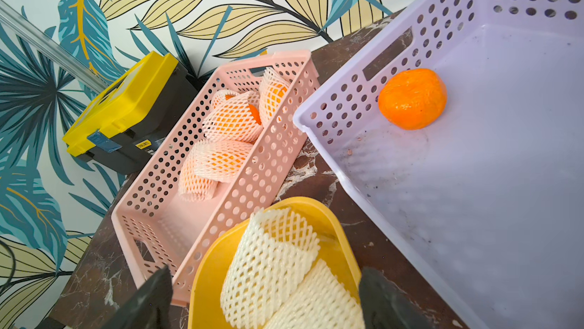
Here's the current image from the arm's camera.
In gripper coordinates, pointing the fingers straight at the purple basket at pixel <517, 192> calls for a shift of 20 cm right and 3 cm down.
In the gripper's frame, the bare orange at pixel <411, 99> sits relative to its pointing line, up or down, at 2 cm up.
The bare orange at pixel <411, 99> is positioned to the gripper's right.
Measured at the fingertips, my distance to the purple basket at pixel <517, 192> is 22 cm.
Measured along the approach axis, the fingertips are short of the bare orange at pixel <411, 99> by 17 cm.
